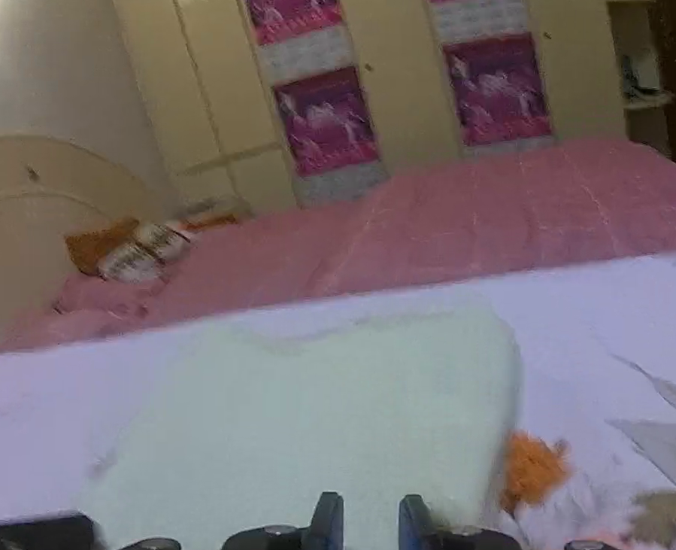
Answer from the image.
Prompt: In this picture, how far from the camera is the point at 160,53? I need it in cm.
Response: From where the picture was taken, the point at 160,53 is about 231.2 cm away.

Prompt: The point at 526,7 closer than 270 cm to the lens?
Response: yep

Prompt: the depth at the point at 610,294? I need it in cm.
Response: The distance from the camera to the point at 610,294 is 30.9 cm.

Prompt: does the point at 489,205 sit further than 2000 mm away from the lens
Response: nope

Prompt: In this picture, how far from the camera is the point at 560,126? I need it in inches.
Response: From where the picture was taken, the point at 560,126 is about 86.4 in away.

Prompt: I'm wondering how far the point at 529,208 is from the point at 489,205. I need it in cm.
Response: Taking depth into account, the point at 489,205 and the point at 529,208 are 12.7 cm apart.

